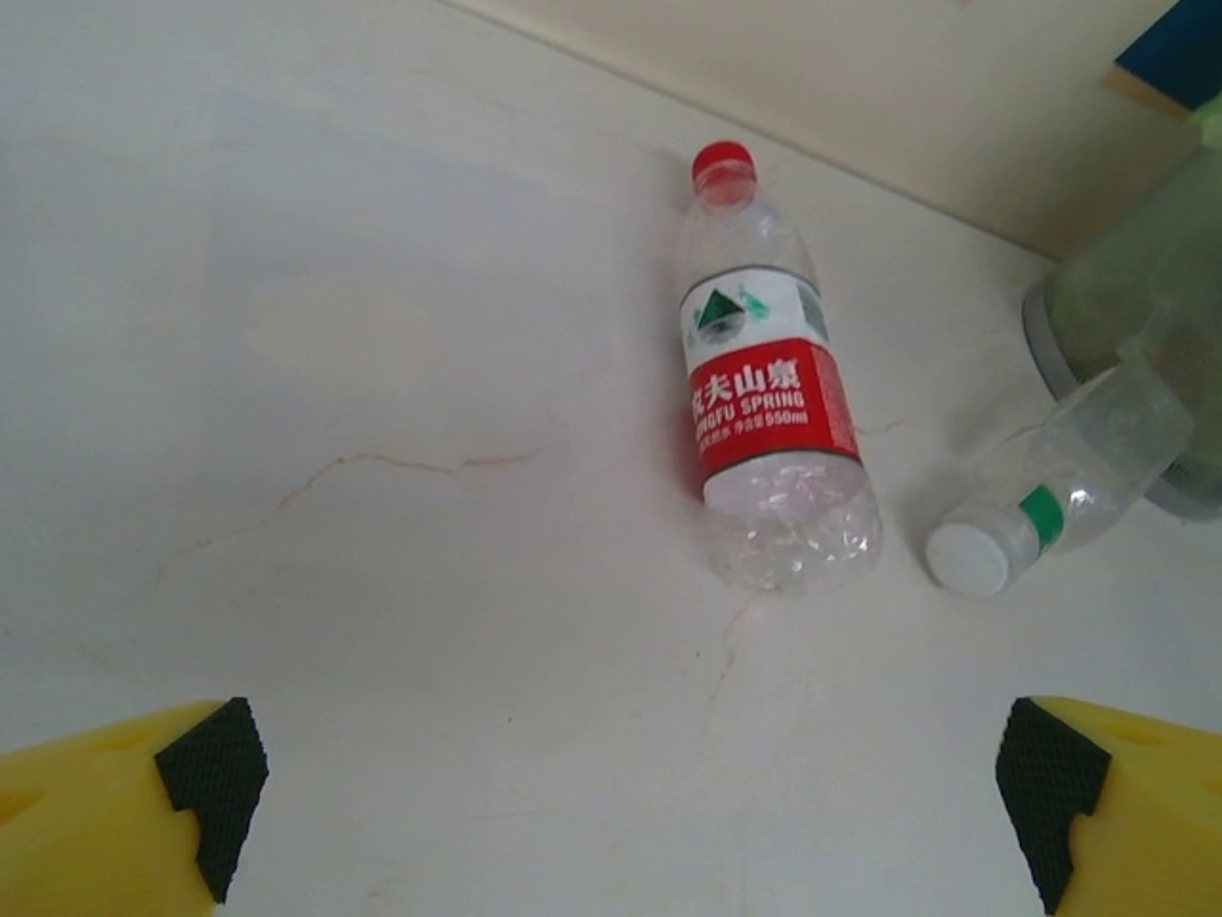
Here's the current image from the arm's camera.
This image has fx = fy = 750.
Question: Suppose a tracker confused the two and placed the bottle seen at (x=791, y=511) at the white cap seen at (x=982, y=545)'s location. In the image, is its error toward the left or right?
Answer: Right

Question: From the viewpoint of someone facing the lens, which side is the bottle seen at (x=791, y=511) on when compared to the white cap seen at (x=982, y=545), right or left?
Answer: Right

